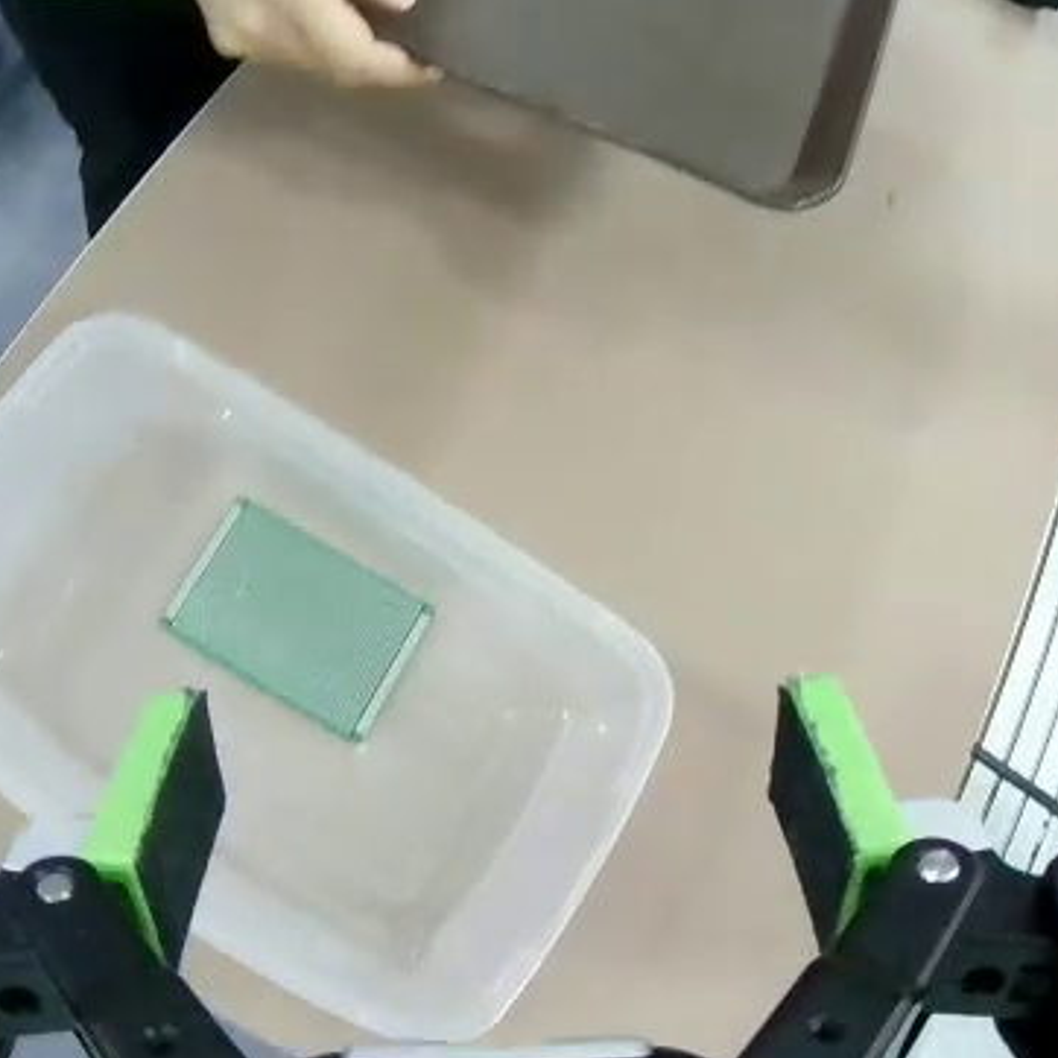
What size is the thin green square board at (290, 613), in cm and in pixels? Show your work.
True size ≈ 11.7 cm
Edges: (200, 560), (396, 676)
Size in the image = √((396 − 200)² + (676 − 560)²) = 228 px
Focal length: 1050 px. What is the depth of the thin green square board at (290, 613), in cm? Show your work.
Depth = focal length × true size ÷ size in the image = 1050 × 11.7 ÷ 228 = 53.9 cm
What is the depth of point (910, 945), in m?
0.082
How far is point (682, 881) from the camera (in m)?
0.504
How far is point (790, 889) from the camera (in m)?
0.510
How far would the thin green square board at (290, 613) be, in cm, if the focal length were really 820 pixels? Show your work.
Depth = focal length × true size ÷ size in the image = 820 × 11.7 ÷ 228 = 42.1 cm
